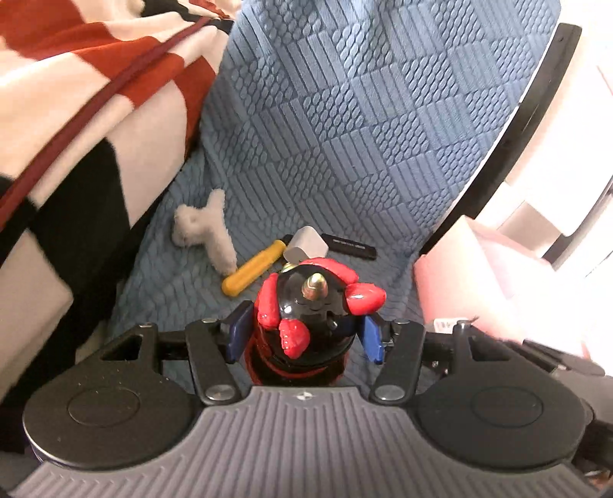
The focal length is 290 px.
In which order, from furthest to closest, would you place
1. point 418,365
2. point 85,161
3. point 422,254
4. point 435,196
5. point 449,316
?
point 422,254 → point 435,196 → point 449,316 → point 85,161 → point 418,365

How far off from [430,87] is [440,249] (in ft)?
0.73

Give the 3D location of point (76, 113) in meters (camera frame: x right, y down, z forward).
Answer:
(-0.157, -0.088, 0.133)

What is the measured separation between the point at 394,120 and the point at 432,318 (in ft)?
0.85

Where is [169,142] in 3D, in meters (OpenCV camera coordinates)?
(-0.141, -0.103, 0.261)

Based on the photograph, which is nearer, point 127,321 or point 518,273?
point 127,321

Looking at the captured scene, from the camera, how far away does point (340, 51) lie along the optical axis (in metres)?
0.27

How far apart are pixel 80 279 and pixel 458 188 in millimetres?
446

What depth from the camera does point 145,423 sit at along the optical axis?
0.145 feet

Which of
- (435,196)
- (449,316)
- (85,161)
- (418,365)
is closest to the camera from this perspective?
(418,365)

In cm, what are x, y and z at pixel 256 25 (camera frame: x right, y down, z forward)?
(-5.4, -23.5, 24.4)

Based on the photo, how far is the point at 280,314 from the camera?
0.12 meters

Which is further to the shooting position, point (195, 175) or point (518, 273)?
point (518, 273)

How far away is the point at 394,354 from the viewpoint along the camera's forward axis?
0.08 meters

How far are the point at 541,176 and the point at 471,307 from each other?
0.25 metres

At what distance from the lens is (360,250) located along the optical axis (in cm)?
38.7

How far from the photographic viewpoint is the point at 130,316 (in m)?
0.22

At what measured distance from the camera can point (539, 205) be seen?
1.173ft

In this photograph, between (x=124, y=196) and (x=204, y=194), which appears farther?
(x=204, y=194)

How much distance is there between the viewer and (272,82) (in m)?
0.29

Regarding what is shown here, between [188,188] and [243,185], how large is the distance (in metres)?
0.07

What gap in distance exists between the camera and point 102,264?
0.20m

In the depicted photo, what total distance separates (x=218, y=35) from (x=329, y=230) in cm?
32.5
